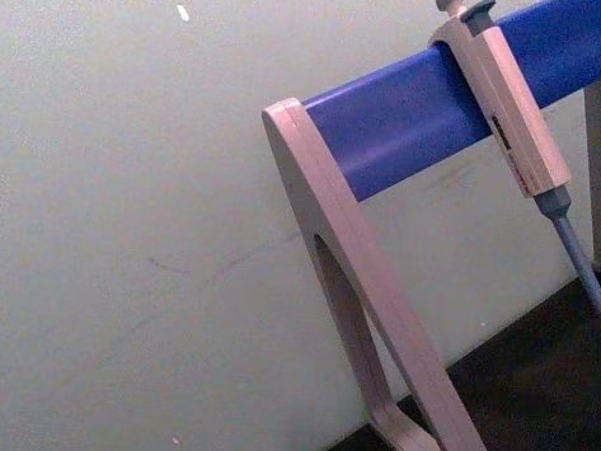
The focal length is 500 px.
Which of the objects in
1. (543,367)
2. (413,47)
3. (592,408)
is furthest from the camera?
(413,47)

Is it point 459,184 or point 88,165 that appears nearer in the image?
point 88,165

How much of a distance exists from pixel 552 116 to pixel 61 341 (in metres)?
0.454

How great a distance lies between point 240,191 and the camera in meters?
0.390

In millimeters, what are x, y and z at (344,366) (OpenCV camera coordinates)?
(37, 118, 418)

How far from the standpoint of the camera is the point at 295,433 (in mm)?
410

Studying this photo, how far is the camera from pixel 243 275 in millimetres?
392

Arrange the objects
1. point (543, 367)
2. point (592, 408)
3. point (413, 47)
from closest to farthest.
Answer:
point (592, 408) → point (543, 367) → point (413, 47)

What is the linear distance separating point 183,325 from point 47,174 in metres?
0.144

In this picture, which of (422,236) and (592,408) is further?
(422,236)

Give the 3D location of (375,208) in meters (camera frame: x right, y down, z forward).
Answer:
(0.064, -0.014, 0.420)

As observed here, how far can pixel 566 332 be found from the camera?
372mm

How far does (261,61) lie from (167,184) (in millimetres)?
119

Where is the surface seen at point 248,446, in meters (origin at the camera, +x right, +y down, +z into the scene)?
(-0.041, 0.176, 0.402)

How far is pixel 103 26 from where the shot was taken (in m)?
0.366

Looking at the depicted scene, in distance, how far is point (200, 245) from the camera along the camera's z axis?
1.263 ft

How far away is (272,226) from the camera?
396 millimetres

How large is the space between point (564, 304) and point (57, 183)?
1.334ft

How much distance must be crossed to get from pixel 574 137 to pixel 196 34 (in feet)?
1.154

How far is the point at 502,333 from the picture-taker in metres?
0.415

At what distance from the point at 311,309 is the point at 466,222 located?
157 millimetres

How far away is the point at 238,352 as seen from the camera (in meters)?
0.394
